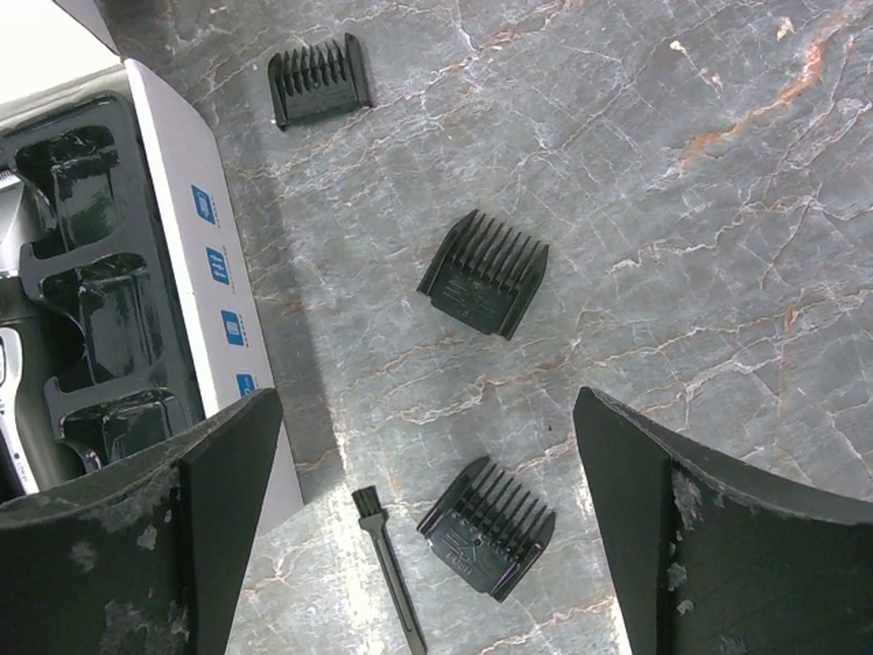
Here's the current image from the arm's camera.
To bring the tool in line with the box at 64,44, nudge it left.
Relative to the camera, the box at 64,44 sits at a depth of 218 mm.
